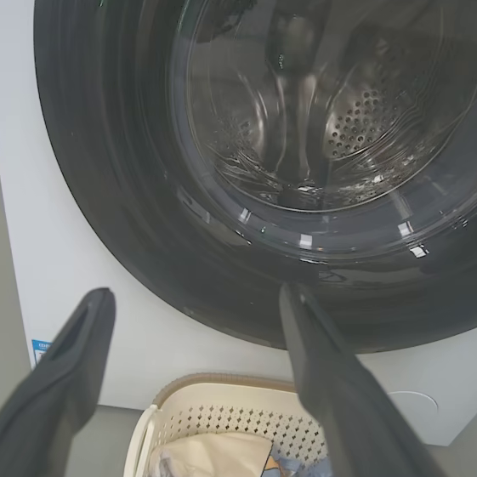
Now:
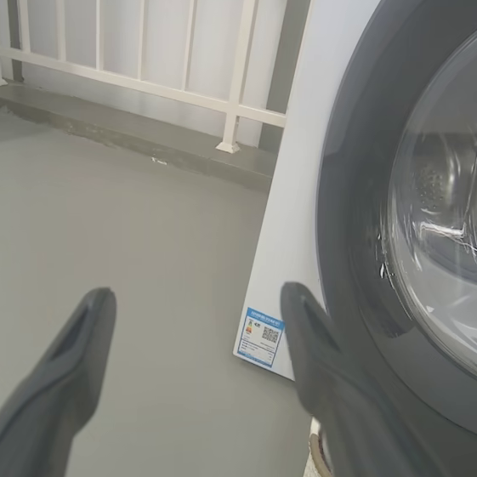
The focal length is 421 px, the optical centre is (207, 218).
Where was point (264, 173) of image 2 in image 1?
hidden
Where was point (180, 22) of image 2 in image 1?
out of view
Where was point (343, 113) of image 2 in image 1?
[62, 50]
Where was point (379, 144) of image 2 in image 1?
[131, 93]
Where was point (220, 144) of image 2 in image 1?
hidden
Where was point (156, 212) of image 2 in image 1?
out of view
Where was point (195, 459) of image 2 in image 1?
out of view
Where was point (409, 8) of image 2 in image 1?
out of view
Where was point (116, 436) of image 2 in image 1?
out of view
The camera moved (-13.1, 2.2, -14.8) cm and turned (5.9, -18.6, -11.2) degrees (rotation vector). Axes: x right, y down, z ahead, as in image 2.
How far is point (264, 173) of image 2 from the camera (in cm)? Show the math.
In image 1: hidden, so can't triangulate
Depth ≈ 128.4 cm
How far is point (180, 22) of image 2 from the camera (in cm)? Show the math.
In image 1: out of view, so can't triangulate
Depth ≈ 128.3 cm
